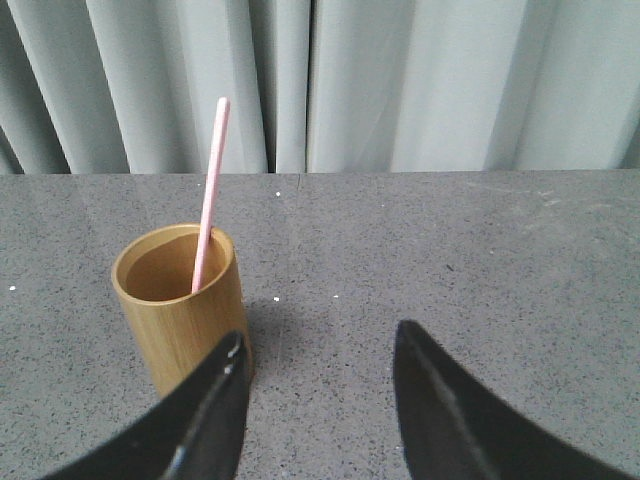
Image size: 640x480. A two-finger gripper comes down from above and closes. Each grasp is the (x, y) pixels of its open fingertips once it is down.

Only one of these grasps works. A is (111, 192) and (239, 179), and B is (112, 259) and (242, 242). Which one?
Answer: B

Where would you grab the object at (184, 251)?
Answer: [[115, 253], [244, 245]]

